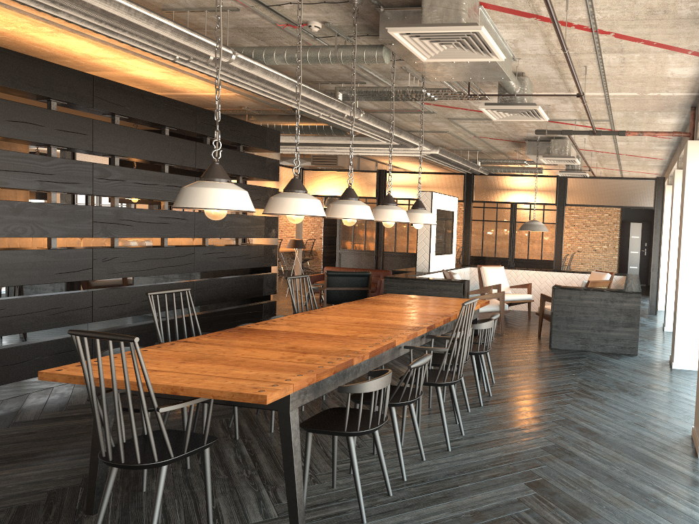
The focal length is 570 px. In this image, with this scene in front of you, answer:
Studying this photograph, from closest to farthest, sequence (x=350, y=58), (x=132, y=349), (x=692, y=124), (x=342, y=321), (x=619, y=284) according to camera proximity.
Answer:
(x=132, y=349), (x=342, y=321), (x=350, y=58), (x=692, y=124), (x=619, y=284)

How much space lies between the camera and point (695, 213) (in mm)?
5705

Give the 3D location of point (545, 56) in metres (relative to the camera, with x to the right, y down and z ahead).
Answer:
(1.68, -1.84, 4.83)

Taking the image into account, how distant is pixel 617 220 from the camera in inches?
579

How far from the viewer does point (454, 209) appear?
10064 millimetres

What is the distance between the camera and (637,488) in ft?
10.1

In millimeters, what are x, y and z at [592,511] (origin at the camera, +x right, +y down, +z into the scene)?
(1285, 1372, 2867)

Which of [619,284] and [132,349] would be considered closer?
[132,349]

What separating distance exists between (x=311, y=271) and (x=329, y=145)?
10.3m

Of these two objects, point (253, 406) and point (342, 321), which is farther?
point (342, 321)

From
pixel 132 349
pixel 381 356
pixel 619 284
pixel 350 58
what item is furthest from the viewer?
pixel 619 284

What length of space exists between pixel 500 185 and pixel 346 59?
24.1 ft

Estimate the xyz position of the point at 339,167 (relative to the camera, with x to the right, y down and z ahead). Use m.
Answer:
(-0.16, -2.03, 13.00)

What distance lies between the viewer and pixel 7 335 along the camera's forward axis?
553 cm

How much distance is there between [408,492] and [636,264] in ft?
52.5

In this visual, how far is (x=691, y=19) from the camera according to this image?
3562 mm

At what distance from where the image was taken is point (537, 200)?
1118 centimetres

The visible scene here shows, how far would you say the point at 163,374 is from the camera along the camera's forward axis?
300 cm

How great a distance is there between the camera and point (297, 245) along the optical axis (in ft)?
41.3

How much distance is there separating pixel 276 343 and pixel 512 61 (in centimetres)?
331

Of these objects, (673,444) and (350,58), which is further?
(350,58)

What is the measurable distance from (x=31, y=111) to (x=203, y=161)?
1870mm

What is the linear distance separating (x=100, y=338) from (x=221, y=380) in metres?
0.49
